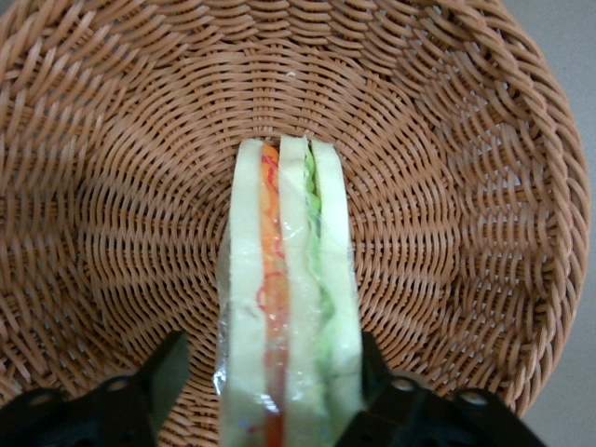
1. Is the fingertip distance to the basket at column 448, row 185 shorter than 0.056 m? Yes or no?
No.
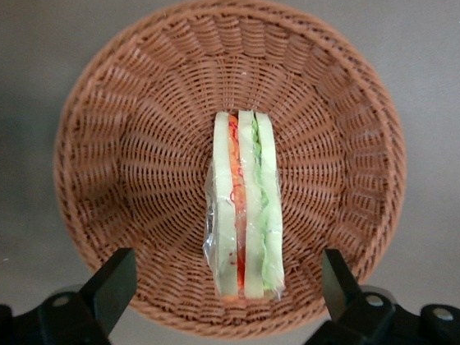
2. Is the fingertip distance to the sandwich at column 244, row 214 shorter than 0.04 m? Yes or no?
No.
